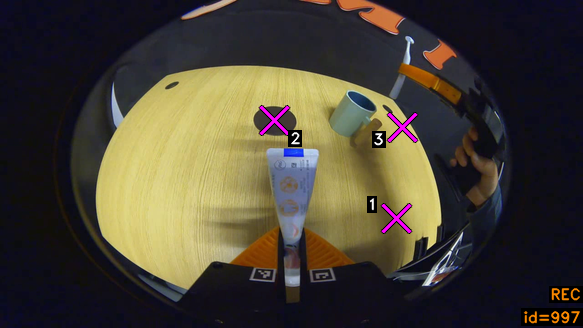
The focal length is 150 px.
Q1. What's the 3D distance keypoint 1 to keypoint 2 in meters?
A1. 0.348 metres.

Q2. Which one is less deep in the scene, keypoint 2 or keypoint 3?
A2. Keypoint 2.

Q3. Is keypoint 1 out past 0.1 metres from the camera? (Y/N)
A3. Y.

